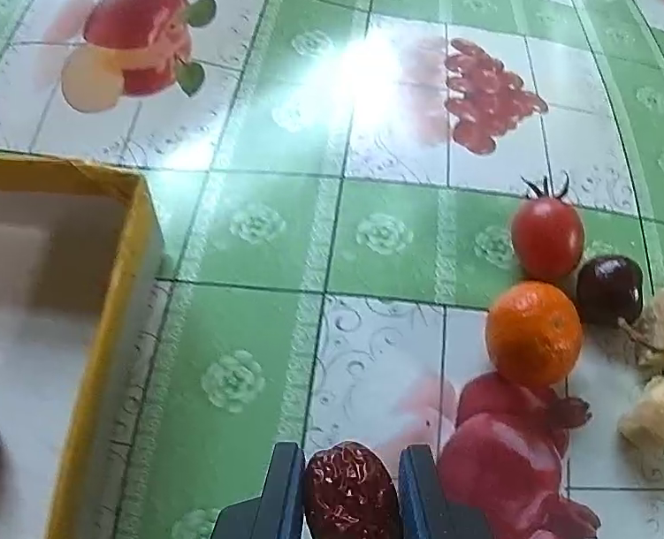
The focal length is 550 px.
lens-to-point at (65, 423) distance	179 mm.
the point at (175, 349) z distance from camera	199 mm.
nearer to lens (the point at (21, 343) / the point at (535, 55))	The point at (21, 343).
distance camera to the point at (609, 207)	235 mm.
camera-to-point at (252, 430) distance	182 mm.
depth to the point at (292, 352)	198 mm.
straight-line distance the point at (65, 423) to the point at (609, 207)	253 mm.
